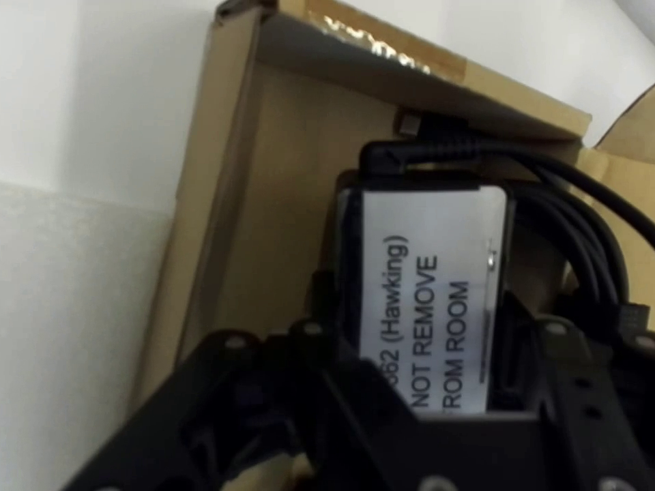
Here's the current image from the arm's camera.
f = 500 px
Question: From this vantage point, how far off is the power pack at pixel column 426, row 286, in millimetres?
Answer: about 146 mm

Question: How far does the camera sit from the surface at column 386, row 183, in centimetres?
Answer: about 14.3 cm

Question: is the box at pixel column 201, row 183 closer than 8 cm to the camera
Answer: nope

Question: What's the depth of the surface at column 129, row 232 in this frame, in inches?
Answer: about 6.0 in

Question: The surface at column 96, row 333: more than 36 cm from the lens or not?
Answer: nope

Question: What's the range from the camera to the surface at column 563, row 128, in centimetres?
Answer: about 16.8 cm

